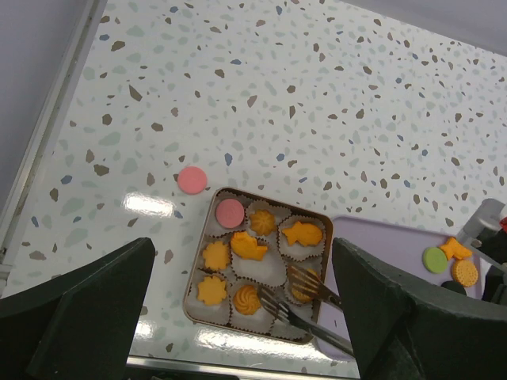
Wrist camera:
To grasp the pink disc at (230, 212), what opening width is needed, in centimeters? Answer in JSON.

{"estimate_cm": 4.3}

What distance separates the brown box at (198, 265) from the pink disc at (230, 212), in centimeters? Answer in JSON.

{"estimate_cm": 9.0}

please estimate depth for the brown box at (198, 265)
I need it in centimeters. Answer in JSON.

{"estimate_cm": 44.5}

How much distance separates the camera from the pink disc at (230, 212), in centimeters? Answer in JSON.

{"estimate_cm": 46.1}

